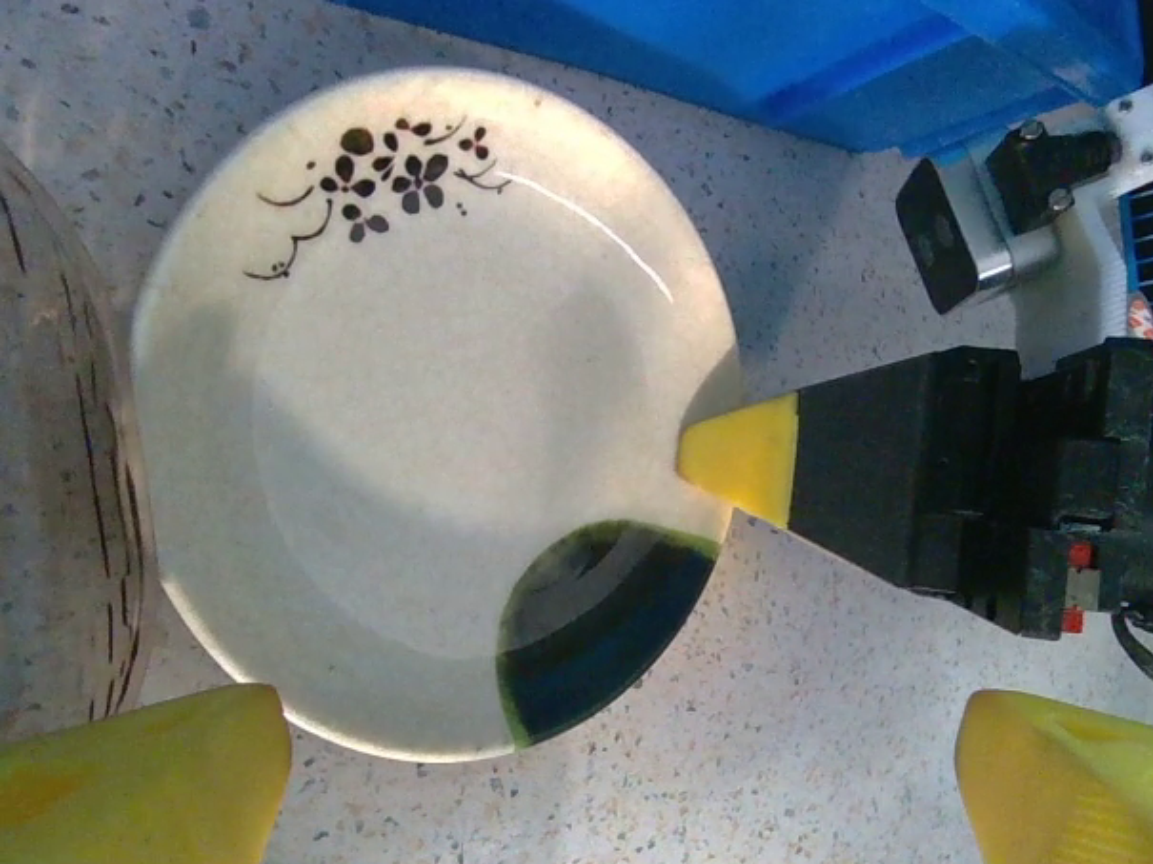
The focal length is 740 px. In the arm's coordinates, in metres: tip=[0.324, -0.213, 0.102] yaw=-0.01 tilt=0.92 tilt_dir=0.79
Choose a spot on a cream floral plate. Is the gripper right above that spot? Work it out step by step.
Cream floral plate: at (420, 382)
Spot straight below the gripper: (356, 660)
Offset right in the picture: about 0.013 m
Offset up in the picture: about 0.061 m
Picture right, in the arm's axes = (cos(yaw), sin(yaw)) = (cos(-0.01), sin(-0.01)) = (1.000, -0.010)
Picture up, in the arm's axes = (-sin(yaw), cos(yaw)) = (0.010, 1.000)
Move = offset right * picture right + offset up * picture up = 0.013 * (1.000, -0.010) + 0.061 * (0.010, 1.000) = (0.014, 0.061) m
Goal = tip + move = (0.324, -0.213) + (0.014, 0.061) = (0.338, -0.152) m
Length of the move = sqrt(0.014^2 + 0.061^2) = 0.063 m
Lined up (within 0.02 m)? 0.063 >= 0.02, so no
